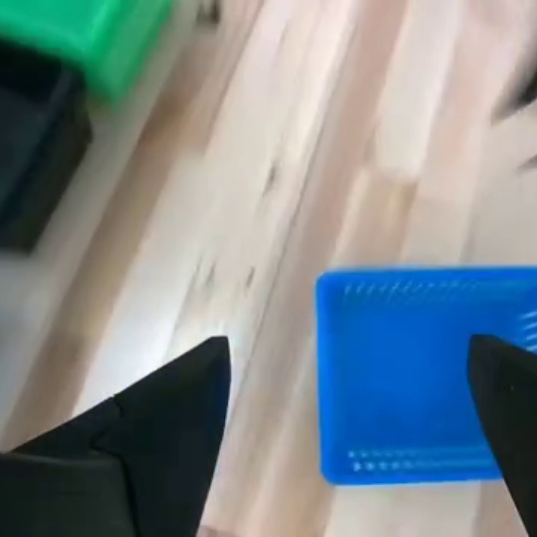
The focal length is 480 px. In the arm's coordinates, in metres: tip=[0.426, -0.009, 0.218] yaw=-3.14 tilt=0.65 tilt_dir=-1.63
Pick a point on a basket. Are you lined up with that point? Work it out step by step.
Basket: at (449, 372)
Going straight down, the gripper lands at: (305, 402)
Offset right in the picture ≈ 0.097 m
Offset up in the picture ≈ 0.019 m
Picture right, in the arm's axes = (cos(yaw), sin(yaw)) = (cos(-3.14), sin(-3.14)) = (-1.000, -0.002)
Picture up, in the arm's axes = (-sin(yaw), cos(yaw)) = (0.002, -1.000)
Move = offset right × picture right + offset up × picture up = 0.097 × (-1.000, -0.002) + 0.019 × (0.002, -1.000) = (-0.097, -0.019) m
Target = tip + move = (0.426, -0.009) + (-0.097, -0.019) = (0.329, -0.028) m
Distance to move = √((-0.097)² + (-0.019)²) = 0.099 m
Lined up (within 0.02 m)? 0.099 ≥ 0.02, so no
